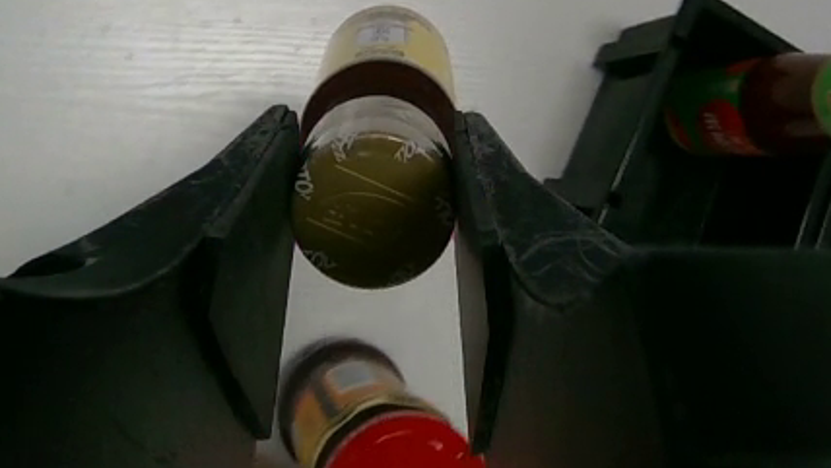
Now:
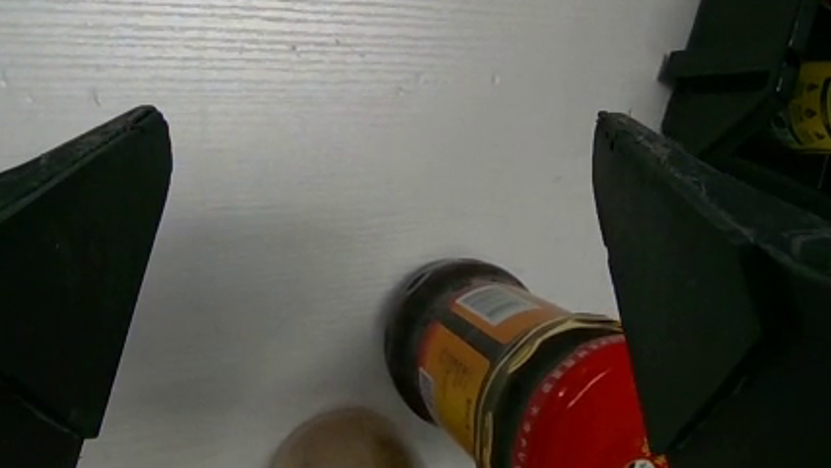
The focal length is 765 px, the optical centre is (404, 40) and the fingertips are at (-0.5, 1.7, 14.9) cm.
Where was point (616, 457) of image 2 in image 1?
out of view
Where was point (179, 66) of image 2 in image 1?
[140, 169]
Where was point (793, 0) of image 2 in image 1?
[622, 152]
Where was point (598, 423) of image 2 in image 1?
out of view
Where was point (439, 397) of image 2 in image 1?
[300, 444]
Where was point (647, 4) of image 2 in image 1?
[531, 137]
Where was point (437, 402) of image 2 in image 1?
[299, 448]
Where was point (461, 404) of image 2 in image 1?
[307, 450]
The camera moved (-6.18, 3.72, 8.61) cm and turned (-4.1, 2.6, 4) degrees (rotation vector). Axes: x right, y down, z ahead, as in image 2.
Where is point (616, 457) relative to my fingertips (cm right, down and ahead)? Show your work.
Match in image 1: out of view, so can't triangulate
Depth ≈ 19.3 cm
Right of the camera = (x - centre x) * depth / focal length = (616 - 404) * 19.3 / 765 = 5.3 cm
Down from the camera = (y - centre y) * depth / focal length = (457 - 40) * 19.3 / 765 = 10.5 cm
Offset = (right, down, depth) - fingertips = (5.3, 10.5, 19.3) - (-0.5, 1.7, 14.9) = (5.8, 8.8, 4.4) cm
Between the fingers? no
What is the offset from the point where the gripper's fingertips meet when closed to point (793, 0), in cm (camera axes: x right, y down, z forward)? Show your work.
Match in image 1: (622, 152)
Lens distortion: small
With the camera's turn undone = (622, 152) rotated by (4.1, -2.6, -4) degrees = (589, 82)
Disparity in x = 589 - 793 = -204 px
Pixels from centre = 589 - 404 = 185 px
Depth = (focal length * move right - pixels from centre * move ahead) / disparity = (765 * (-6.18) - 185 * 8.61) / (-204) = (-4727.7 - 1592.85) / (-204) = -6320.55 / (-204) = 31.0 cm
Right of the camera = (x - centre x) * depth / focal length = (793 - 404) * 31.0 / 765 = 15.8 cm
Down from the camera = (y - centre y) * depth / focal length = (0 - 40) * 31.0 / 765 = -1.6 cm
Offset = (right, down, depth) - fingertips = (15.8, -1.6, 31.0) - (-0.5, 1.7, 14.9) = (16.3, -3.3, 16.1) cm
Between the fingers? no
